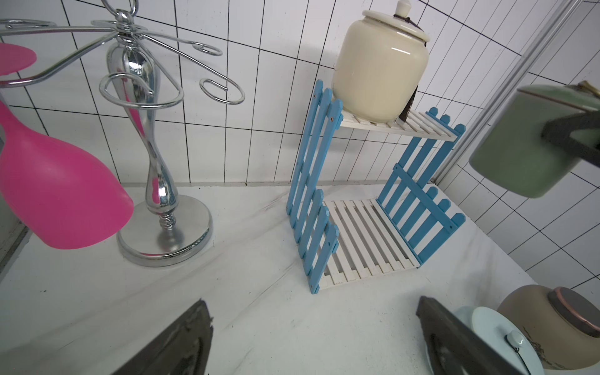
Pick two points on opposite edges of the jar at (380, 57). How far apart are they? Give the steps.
Real span: about 11.5 cm
Edges: (342, 44), (423, 72)
Span in pixels = sqrt((423 - 342)^2 + (72 - 44)^2) = 86 px
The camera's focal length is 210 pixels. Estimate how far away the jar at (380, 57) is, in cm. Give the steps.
Distance = focal length * real span / span in pixels = 210 * 11.5 / 86 = 28.1 cm
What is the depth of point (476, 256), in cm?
61.2
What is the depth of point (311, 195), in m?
0.375
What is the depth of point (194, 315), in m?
0.086
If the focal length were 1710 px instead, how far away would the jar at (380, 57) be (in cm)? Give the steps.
Distance = focal length * real span / span in pixels = 1710 * 11.5 / 86 = 228.7 cm
